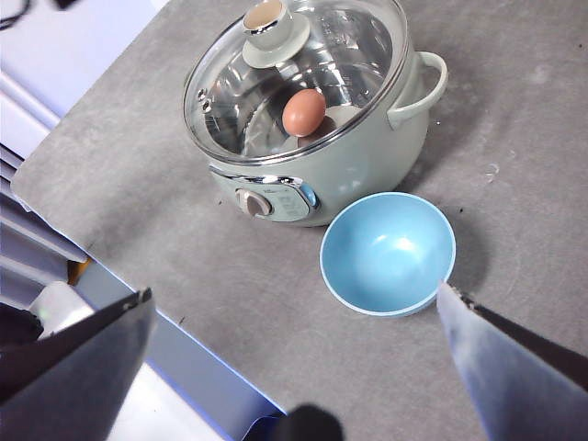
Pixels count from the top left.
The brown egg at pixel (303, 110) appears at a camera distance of 18 inches.
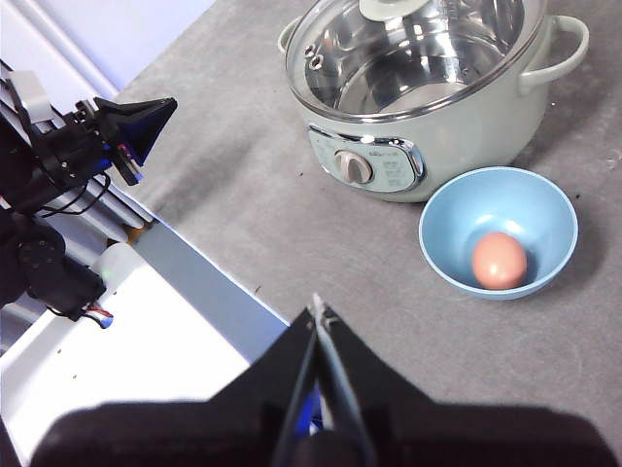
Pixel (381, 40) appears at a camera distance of 19 inches.
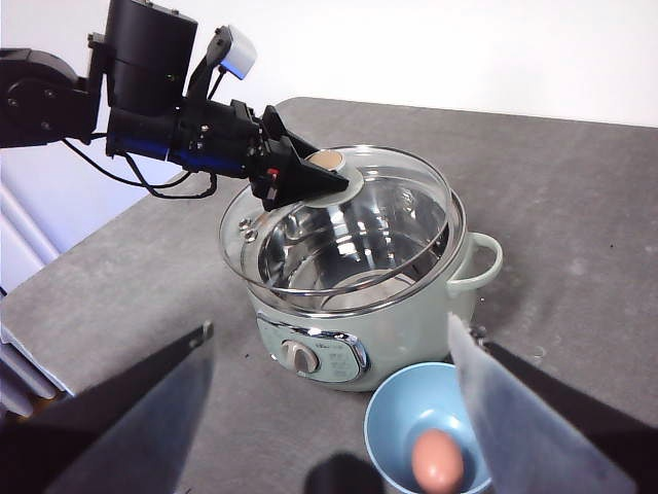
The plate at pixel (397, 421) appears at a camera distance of 17 inches.
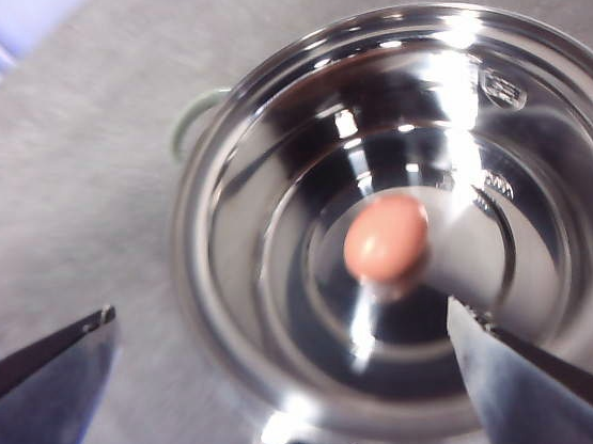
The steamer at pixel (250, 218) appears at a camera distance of 12 inches.
